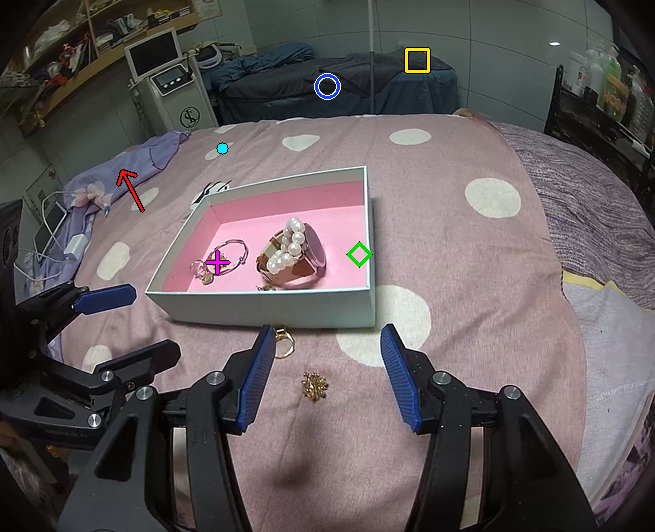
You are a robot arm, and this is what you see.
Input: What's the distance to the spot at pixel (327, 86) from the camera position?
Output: 0.78 m
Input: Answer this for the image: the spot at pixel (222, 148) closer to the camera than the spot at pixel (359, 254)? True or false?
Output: false
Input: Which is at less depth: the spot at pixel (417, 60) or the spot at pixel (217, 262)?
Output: the spot at pixel (217, 262)
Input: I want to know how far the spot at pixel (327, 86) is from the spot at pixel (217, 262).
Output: 0.86 m
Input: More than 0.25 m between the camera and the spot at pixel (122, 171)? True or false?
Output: true
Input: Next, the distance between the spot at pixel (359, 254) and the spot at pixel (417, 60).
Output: 0.99 m
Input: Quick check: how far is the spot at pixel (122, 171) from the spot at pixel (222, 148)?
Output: 0.31 m
